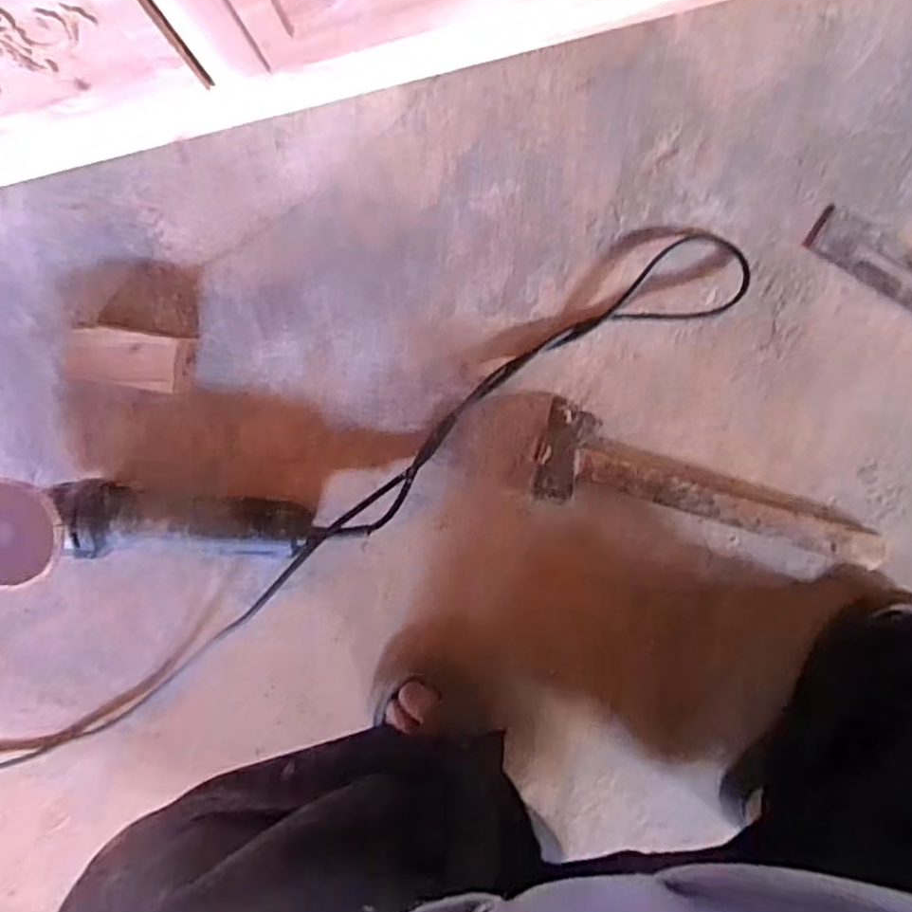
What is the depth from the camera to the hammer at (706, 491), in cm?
59.9
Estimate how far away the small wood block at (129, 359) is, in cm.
62.0
